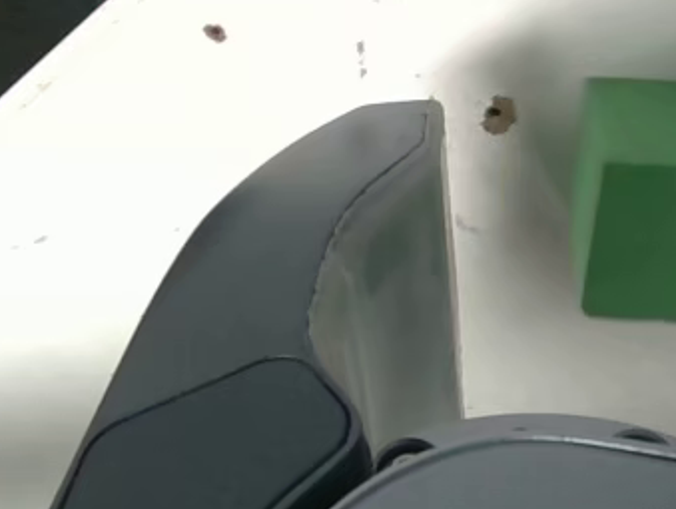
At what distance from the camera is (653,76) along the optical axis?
172 millimetres

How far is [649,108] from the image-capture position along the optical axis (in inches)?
6.32

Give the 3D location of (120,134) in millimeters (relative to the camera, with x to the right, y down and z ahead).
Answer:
(-56, -32, 210)

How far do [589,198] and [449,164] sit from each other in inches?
1.75

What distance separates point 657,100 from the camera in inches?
6.46

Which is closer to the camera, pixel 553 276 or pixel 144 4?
pixel 144 4

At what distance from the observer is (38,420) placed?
0.942 ft

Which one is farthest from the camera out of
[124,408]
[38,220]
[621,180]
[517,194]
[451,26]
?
[38,220]

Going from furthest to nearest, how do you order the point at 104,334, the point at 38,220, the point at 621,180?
1. the point at 104,334
2. the point at 38,220
3. the point at 621,180

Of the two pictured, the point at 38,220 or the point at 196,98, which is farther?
the point at 38,220

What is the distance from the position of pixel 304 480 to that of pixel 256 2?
0.14 m

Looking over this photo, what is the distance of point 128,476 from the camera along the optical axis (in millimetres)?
71

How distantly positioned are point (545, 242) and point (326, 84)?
72 millimetres

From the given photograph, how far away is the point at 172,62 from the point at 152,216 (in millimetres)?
48

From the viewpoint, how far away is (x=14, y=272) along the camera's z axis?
0.25 m

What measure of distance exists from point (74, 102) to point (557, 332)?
0.479 feet

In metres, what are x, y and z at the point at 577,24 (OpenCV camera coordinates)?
(0.054, -0.052, 0.168)

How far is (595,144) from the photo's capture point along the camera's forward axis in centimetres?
15.7

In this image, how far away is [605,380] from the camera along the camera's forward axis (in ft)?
0.76

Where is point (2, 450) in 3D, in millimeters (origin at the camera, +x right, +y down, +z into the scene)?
(-118, 69, 302)

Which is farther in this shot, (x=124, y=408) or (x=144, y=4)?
(x=144, y=4)

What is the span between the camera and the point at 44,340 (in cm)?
26.3
